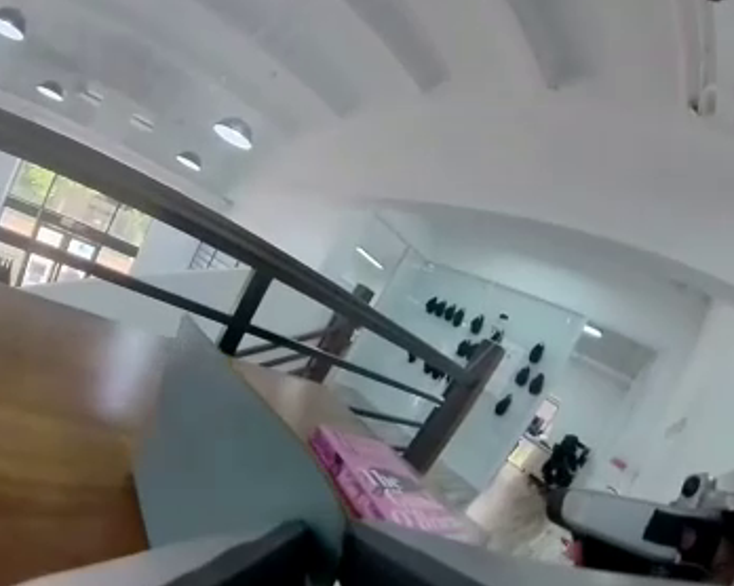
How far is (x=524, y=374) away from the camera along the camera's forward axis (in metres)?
3.613

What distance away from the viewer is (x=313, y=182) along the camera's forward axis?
14.160 feet

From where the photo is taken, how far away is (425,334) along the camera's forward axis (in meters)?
4.542

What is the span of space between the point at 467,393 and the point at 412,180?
2118 mm

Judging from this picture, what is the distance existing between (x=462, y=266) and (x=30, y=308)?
471.3cm

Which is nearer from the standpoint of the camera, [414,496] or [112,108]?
[414,496]

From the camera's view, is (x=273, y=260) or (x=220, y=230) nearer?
(x=220, y=230)

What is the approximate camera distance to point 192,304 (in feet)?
2.447

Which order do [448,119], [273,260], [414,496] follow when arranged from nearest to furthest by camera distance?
[414,496] < [273,260] < [448,119]

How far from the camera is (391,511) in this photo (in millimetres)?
333

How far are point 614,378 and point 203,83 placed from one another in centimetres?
864.6

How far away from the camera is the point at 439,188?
2.887 m

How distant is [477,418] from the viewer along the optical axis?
3659 mm

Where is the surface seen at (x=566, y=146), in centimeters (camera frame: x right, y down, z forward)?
(150.2, -115.1, 226.9)

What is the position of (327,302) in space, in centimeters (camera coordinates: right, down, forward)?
(-12.4, 2.8, 102.0)

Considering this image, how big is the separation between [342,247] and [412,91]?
6.765 feet

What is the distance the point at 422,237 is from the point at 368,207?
3.827 feet

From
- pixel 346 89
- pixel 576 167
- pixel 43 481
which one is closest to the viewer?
pixel 43 481

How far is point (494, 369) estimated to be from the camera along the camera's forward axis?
202.6cm

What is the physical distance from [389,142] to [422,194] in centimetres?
107.5

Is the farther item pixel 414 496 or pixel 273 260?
pixel 273 260

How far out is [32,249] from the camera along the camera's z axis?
1.574ft

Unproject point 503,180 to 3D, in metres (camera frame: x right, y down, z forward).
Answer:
(1.068, -0.908, 2.505)
